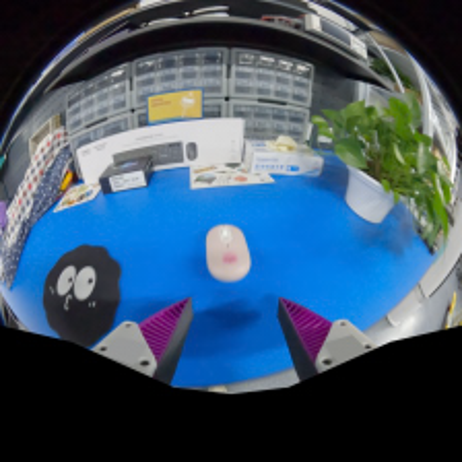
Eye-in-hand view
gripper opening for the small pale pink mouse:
55 mm
